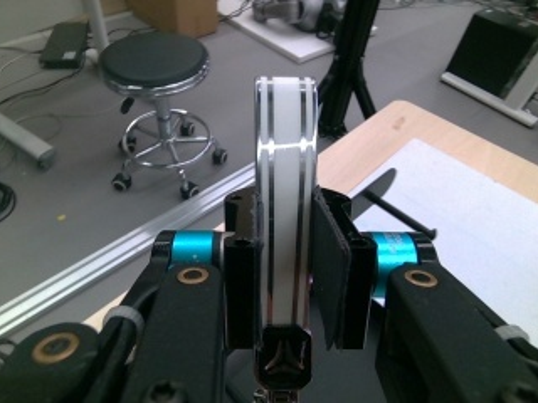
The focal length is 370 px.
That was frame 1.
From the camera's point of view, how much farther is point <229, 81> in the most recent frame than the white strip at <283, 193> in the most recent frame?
Approximately 1.750 metres.
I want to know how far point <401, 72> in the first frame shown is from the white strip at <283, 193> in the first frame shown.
Approximately 2.231 metres.
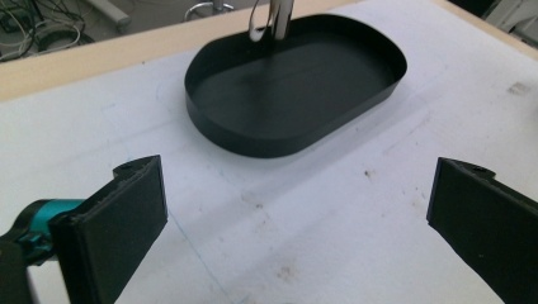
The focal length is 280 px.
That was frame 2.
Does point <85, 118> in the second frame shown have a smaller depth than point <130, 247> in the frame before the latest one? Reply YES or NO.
YES.
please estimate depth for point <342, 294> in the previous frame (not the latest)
Approximately 0.078 metres.
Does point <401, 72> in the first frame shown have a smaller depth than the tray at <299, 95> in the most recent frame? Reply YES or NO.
NO.
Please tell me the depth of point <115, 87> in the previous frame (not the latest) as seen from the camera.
Approximately 0.979 metres.
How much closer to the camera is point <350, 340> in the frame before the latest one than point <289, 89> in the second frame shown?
0.240 metres.
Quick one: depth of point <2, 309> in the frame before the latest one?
Approximately 0.948 metres.
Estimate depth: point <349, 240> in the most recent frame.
Approximately 0.223 metres.
